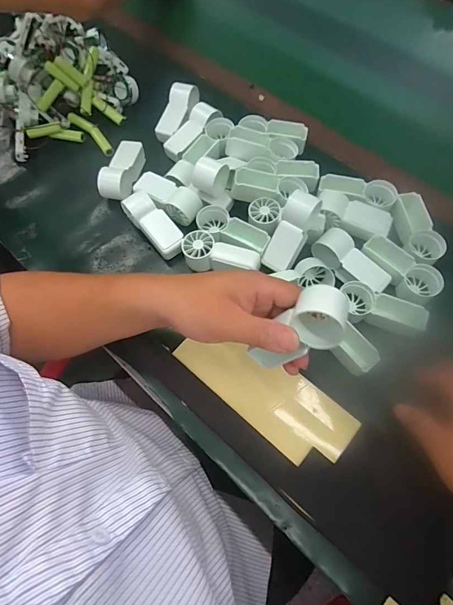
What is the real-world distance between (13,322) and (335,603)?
3.323ft

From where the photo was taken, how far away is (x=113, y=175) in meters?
0.453

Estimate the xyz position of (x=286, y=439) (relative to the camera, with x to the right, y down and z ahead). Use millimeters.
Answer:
(61, 139, 357)

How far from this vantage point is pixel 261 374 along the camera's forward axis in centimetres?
38.7

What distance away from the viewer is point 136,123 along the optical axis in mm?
521

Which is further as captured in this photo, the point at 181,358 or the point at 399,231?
the point at 399,231

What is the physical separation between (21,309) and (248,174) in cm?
29.4

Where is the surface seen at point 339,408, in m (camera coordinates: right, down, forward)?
(0.118, 0.111, 0.368)

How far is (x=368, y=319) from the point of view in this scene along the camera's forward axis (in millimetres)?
400

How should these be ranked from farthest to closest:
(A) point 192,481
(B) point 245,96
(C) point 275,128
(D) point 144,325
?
(B) point 245,96 > (C) point 275,128 > (A) point 192,481 > (D) point 144,325

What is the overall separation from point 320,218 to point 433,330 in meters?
0.190

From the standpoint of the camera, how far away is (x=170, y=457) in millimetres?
378

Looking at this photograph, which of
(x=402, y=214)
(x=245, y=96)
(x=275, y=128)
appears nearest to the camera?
(x=402, y=214)

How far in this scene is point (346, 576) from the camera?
12.39 inches

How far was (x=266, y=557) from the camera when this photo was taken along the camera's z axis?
0.451 m

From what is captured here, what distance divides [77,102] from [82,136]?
0.179 feet

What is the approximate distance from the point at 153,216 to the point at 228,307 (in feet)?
0.696

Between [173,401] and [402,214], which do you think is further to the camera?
[402,214]

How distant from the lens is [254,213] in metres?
0.432

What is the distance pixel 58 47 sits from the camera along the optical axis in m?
0.511

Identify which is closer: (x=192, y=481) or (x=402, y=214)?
(x=192, y=481)

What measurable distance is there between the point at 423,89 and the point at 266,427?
0.639m

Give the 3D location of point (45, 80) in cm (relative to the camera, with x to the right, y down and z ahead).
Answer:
(-27.8, -34.1, 54.4)
